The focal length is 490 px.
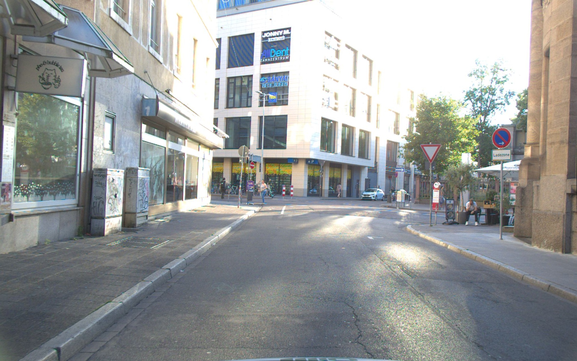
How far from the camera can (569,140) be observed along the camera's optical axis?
11.5m

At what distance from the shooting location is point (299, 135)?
49724 millimetres

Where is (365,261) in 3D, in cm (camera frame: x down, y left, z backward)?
(154, -140, -940)

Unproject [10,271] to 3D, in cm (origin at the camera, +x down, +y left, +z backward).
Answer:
(123, 391, -671)

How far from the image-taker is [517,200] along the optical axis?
50.4ft

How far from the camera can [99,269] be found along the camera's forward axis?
7406 millimetres

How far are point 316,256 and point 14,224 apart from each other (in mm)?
5565

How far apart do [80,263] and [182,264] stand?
1671 millimetres

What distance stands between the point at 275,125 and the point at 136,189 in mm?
65181

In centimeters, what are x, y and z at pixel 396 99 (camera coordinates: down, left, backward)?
(-1160, -1612, -7598)

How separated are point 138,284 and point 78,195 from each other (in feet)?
16.4

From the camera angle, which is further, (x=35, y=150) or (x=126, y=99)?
(x=126, y=99)

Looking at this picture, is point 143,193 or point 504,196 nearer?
point 143,193

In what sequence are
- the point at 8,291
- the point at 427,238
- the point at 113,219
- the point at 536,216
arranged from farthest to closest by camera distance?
1. the point at 427,238
2. the point at 536,216
3. the point at 113,219
4. the point at 8,291

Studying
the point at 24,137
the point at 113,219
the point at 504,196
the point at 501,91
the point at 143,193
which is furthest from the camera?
the point at 501,91

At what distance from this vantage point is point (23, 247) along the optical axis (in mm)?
8518

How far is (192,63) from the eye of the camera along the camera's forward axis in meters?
21.5

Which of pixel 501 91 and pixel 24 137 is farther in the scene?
pixel 501 91

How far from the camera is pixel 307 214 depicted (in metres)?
23.0

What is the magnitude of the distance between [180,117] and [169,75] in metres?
1.72

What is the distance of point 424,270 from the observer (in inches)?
339

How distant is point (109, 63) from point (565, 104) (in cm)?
1067

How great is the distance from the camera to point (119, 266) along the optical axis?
7.65m
